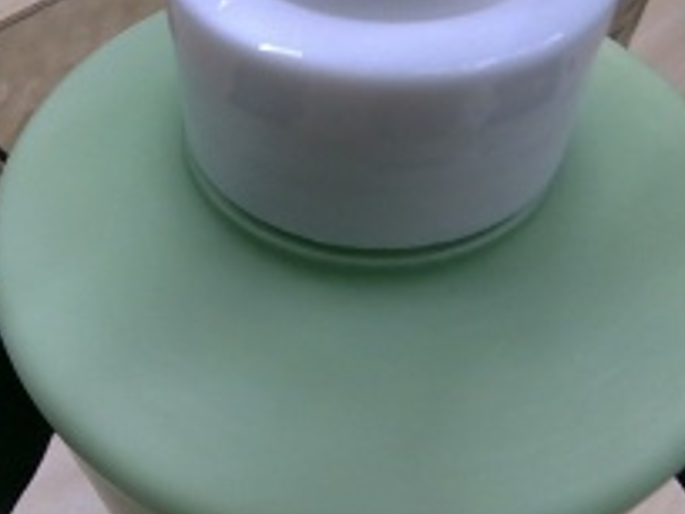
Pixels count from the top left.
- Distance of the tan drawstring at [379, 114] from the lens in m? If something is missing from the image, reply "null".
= null
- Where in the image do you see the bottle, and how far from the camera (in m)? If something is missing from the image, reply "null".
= [367, 367], 0.059 m
